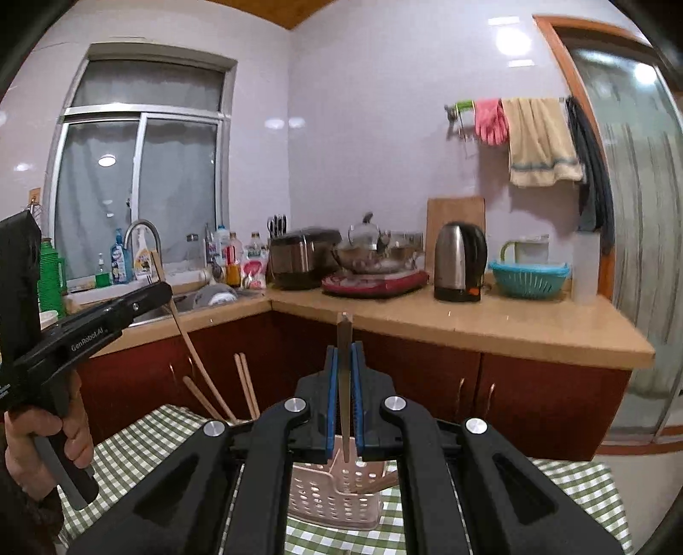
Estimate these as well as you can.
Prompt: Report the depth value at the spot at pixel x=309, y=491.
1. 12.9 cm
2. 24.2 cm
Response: 2. 24.2 cm

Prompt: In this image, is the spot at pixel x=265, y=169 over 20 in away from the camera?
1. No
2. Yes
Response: 2. Yes

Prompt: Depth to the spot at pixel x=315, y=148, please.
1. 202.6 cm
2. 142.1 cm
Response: 2. 142.1 cm

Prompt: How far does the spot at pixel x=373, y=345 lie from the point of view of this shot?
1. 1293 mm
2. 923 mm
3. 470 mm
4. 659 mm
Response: 4. 659 mm

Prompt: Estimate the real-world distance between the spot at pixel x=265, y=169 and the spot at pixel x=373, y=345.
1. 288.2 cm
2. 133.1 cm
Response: 2. 133.1 cm

